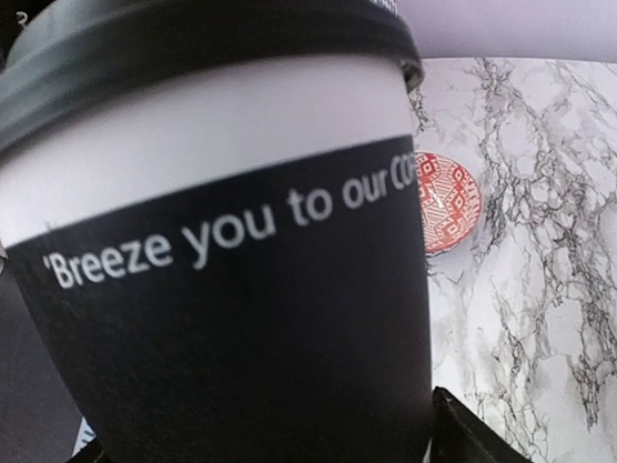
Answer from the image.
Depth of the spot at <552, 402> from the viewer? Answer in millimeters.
approx. 264 millimeters
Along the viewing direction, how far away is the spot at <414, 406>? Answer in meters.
approx. 0.072 meters
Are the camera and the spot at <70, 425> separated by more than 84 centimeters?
no
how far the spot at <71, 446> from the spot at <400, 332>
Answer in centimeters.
approx. 44.9 centimeters
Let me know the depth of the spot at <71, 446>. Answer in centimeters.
approx. 32.9 centimeters
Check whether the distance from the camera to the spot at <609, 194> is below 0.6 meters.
yes
